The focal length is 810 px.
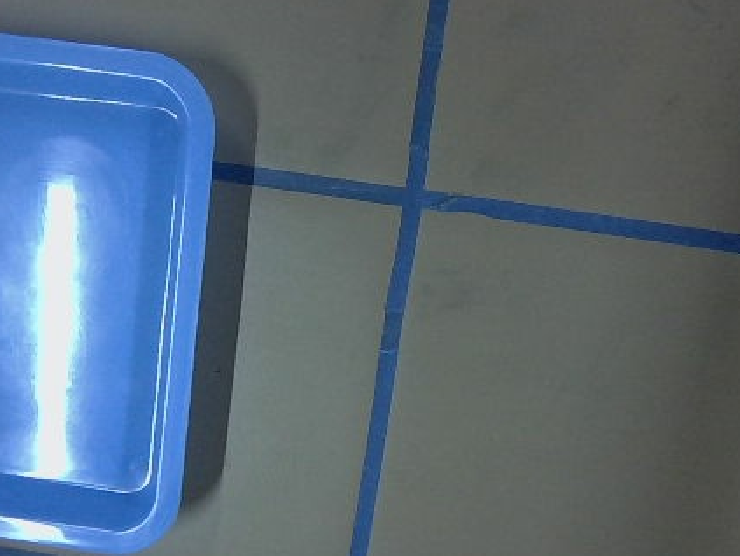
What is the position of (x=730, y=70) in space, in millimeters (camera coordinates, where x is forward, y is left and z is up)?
(416, -184, 106)

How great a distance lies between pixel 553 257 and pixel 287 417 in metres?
0.17

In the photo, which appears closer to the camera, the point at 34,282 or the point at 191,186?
the point at 191,186

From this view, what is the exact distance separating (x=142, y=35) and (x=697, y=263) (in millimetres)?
317

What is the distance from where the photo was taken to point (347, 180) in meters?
0.44

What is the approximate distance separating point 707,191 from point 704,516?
0.18 meters

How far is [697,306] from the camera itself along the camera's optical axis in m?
0.43

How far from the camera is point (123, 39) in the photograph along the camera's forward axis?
0.44 metres

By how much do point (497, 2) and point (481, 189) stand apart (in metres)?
0.10

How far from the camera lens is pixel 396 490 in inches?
17.89

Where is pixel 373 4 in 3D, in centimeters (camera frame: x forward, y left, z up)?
(42.5, -0.2, 14.2)

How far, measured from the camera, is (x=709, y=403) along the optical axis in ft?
1.43

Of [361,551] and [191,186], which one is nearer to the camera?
[191,186]

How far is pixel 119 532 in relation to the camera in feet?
1.42

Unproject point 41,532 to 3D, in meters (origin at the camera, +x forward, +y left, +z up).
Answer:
(0.437, 0.177, -0.137)

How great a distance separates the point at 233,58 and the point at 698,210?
0.26m

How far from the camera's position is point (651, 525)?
447mm

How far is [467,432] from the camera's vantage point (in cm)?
44.8

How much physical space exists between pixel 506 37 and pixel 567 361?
0.17m

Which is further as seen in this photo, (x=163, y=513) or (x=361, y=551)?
(x=361, y=551)

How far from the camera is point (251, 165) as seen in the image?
0.44m
